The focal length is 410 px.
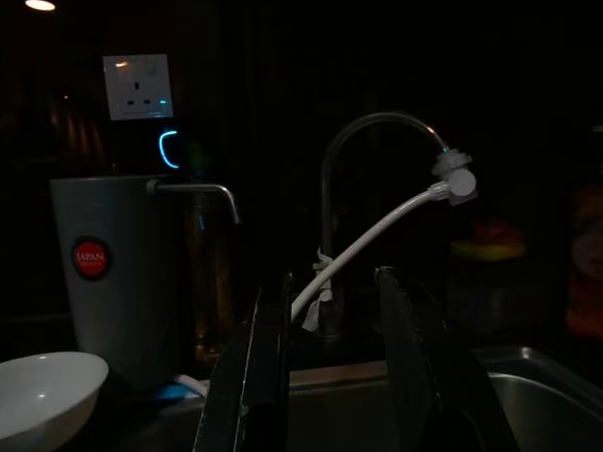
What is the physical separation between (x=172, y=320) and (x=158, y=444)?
0.438 ft

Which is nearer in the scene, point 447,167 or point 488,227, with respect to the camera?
point 447,167

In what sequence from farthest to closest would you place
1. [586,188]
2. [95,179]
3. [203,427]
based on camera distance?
[586,188] → [95,179] → [203,427]

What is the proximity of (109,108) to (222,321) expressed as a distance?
32.8 cm

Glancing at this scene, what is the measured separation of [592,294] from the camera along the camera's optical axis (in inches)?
20.89

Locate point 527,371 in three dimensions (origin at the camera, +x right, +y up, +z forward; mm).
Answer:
(294, -190, 531)

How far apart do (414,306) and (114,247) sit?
419mm

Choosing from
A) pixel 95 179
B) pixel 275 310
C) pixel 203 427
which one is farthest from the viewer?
pixel 95 179

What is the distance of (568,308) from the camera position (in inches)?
21.98

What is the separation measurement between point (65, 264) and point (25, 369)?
4.57 inches

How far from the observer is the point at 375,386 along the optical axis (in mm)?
519

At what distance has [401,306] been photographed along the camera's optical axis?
0.088 meters

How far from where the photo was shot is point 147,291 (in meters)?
0.465

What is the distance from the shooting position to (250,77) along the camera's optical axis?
1.885ft

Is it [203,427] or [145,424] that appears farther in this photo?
[145,424]

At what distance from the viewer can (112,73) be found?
1.817 feet

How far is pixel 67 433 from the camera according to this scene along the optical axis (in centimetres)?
37.0

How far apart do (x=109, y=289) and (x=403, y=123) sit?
0.386 m

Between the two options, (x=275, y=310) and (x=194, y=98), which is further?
(x=194, y=98)

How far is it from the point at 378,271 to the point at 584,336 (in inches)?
22.87

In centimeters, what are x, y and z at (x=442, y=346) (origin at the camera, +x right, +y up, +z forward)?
(2.5, -2.2, 7.3)

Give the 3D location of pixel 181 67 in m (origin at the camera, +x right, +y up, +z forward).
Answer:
(-0.164, 0.218, 0.562)

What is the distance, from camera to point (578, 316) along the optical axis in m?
0.547
